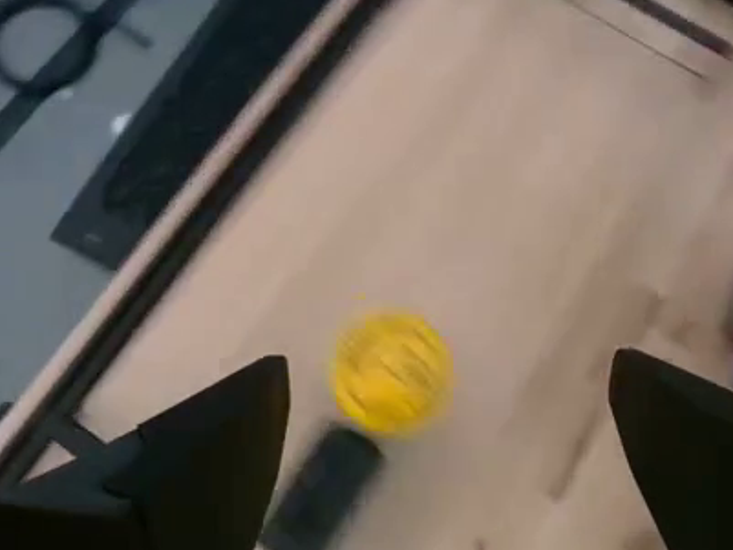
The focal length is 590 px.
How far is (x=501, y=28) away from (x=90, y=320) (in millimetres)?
378

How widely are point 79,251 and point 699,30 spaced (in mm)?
776

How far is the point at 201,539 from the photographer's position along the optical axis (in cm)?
7.3

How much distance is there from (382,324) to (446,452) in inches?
4.95

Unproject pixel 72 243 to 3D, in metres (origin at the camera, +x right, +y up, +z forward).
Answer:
(-0.389, 0.041, 0.804)

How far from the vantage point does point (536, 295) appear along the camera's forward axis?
0.346m

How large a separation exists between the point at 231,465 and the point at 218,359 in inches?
10.48

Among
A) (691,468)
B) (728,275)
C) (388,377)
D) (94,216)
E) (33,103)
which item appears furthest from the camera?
(33,103)

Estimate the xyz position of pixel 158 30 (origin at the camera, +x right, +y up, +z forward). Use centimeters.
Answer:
(-53.3, 62.9, 155.2)

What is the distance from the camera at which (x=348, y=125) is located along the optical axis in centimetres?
37.8

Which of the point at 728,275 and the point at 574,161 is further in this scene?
the point at 728,275

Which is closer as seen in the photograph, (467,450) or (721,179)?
(467,450)

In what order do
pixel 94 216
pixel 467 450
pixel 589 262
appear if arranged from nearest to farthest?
pixel 467 450 < pixel 589 262 < pixel 94 216

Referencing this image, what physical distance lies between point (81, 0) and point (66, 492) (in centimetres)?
182.3

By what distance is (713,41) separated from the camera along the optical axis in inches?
22.33

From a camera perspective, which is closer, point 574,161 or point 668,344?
point 574,161

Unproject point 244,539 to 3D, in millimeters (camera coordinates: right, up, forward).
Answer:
(-18, -38, 86)

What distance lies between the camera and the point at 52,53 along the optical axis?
1.533m

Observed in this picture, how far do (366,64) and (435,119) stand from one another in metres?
0.060

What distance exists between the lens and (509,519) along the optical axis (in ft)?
1.469

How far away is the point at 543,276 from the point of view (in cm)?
34.9

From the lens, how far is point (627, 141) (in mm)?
374

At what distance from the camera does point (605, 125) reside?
0.377 meters
